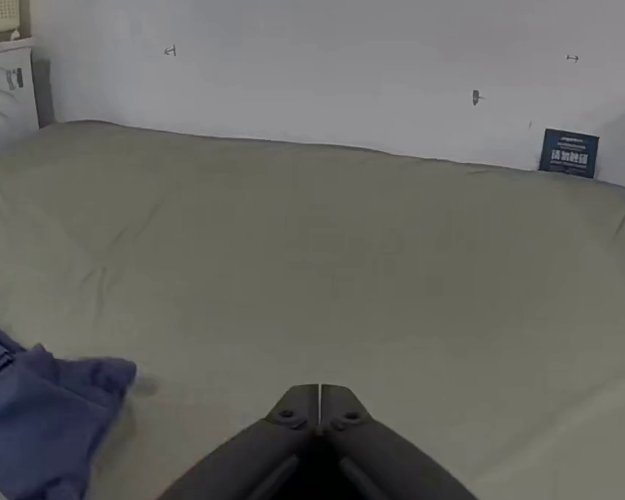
[request] Estimate the real-world distance between point (283, 412) and point (532, 394).
[reply] 403 mm
[request] Estimate the real-world distance between point (334, 236) and point (144, 186).
[reply] 444 mm
[request] Estimate the real-world distance between point (384, 87) and point (256, 344).
[reply] 913 mm
[request] How far back from the lens is point (334, 236)?
[reply] 695 mm
[request] How far away from the viewer does point (144, 186) sit?
[reply] 856 mm
[request] Please tell me the depth of point (532, 394) as seen from the camera.
[reply] 399 mm
[request] which one closer to camera, point (283, 412) or point (384, 87)?
[reply] point (283, 412)
[request] Can you tell me whether point (256, 344) or point (11, 43) is closer to the camera?
[reply] point (256, 344)
